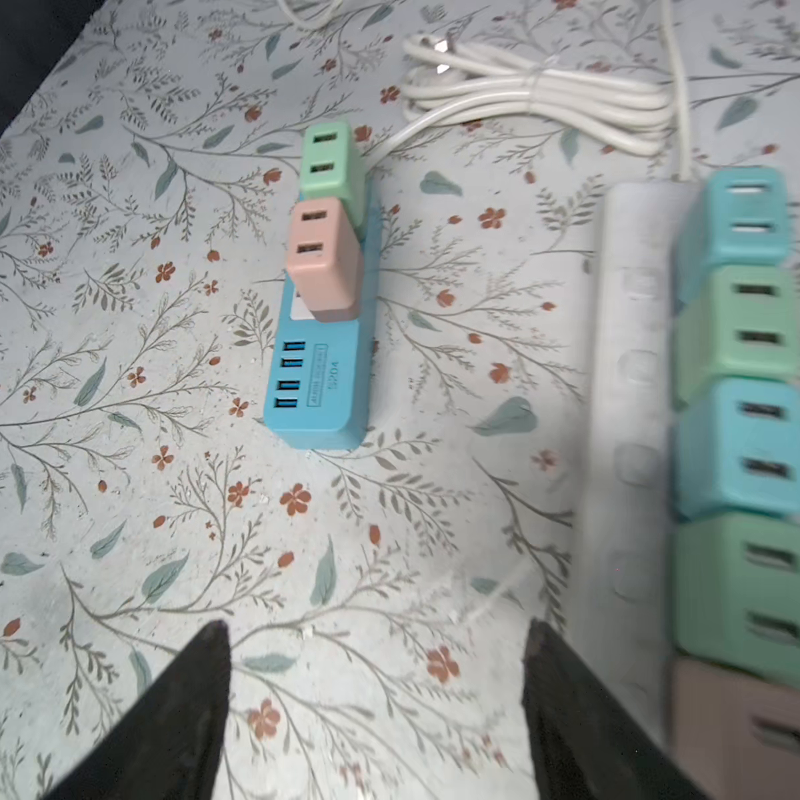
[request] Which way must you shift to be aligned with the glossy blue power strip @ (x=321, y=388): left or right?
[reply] left
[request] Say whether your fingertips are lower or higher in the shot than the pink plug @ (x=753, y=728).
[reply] Higher.
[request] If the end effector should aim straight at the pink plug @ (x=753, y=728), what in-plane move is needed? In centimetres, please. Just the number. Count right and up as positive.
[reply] [10.0, -4.1]
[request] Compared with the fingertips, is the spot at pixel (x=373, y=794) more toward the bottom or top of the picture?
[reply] Bottom.
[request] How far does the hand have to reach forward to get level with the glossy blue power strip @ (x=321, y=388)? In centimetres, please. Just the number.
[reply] 14.8
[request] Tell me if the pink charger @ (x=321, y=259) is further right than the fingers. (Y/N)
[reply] N.
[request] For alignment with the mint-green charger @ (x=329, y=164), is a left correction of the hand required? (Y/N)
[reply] Y.
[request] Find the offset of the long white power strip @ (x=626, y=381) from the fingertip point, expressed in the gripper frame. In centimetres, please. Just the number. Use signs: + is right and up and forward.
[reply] [11.4, 0.0, 11.8]
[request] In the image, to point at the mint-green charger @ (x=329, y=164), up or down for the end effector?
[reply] up
